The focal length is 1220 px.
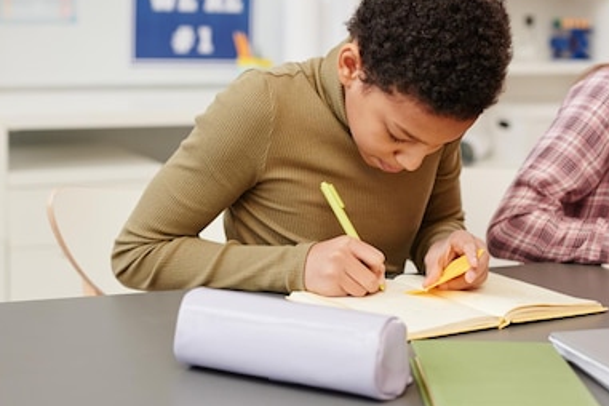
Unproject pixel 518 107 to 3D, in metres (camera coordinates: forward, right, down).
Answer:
(3.49, 0.62, -0.27)

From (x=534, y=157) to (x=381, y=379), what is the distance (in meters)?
0.82

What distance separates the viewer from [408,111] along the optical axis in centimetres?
131

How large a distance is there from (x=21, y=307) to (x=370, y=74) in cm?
45

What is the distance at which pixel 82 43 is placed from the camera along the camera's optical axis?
3.26 m

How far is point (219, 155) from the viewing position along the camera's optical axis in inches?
56.3

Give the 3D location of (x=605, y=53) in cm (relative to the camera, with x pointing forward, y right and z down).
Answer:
(357, 89, -44)

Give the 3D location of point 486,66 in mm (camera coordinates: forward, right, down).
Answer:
(1286, 194, -145)

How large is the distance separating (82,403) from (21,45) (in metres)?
2.36

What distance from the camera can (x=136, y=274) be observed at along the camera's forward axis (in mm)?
1410

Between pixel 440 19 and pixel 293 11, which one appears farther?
pixel 293 11

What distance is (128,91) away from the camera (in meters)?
3.33

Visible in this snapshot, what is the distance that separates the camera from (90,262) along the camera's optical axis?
1730mm

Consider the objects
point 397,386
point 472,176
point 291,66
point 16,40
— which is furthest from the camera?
point 16,40

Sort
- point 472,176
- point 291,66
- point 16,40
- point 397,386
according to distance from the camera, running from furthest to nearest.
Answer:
point 16,40, point 472,176, point 291,66, point 397,386

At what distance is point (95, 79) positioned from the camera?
330 cm

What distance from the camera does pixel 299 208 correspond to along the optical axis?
5.00 feet

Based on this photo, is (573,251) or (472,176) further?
(472,176)

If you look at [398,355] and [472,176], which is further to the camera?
[472,176]

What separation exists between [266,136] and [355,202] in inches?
6.2

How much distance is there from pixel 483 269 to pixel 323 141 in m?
0.28

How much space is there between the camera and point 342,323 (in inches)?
39.8

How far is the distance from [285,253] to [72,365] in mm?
336
